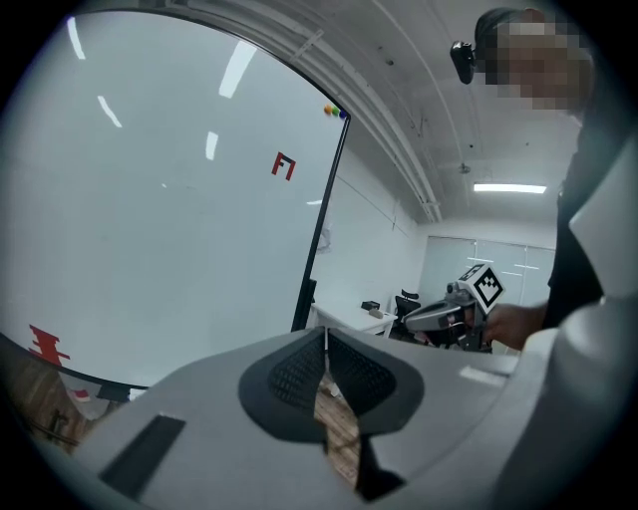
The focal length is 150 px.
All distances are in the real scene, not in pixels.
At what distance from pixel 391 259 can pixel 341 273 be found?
1.226 meters

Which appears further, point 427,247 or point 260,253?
point 427,247

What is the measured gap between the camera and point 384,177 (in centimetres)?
214.2

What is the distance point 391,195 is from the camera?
7.569 feet

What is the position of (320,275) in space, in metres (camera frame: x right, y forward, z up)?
(0.002, 1.567, -0.225)

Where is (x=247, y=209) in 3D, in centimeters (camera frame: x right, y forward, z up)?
(-14.6, 27.9, 9.0)

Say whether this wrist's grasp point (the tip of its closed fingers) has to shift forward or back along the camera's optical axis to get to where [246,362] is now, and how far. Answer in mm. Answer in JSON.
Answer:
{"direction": "back", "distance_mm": 51}

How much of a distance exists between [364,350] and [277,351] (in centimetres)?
4.8

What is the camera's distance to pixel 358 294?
78.81 inches

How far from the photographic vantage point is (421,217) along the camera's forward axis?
3097 mm

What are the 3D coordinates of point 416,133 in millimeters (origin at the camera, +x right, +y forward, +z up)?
(1367, 1589, 1720)

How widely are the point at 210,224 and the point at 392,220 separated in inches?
103.13

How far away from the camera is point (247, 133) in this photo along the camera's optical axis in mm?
246

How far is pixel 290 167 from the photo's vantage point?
323 mm

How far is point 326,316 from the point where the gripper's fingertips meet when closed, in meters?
1.372

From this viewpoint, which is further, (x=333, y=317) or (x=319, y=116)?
(x=333, y=317)

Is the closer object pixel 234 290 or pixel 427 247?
pixel 234 290

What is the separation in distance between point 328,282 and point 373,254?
883mm

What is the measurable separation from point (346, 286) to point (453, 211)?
3014mm

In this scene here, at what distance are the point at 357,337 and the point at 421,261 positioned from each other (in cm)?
365.7

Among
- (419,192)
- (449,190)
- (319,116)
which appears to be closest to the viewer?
(319,116)

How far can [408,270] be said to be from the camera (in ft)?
9.699

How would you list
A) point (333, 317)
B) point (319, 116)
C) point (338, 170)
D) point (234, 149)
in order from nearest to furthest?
point (234, 149) < point (319, 116) < point (333, 317) < point (338, 170)

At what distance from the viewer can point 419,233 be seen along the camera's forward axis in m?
3.126

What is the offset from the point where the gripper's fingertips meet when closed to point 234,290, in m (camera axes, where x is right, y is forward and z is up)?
(-0.184, 0.172, -0.022)

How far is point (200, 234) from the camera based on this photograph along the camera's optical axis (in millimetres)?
229

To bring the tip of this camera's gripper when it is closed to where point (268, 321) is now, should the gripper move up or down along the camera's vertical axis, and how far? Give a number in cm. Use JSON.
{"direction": "down", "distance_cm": 11.1}
